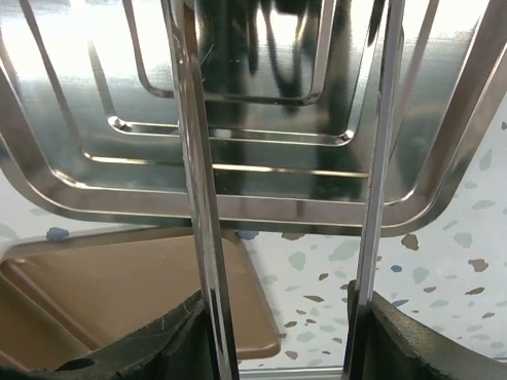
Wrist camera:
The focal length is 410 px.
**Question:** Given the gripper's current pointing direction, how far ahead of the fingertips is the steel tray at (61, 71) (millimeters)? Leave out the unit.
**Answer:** 105

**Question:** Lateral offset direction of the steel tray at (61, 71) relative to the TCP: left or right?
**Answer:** left

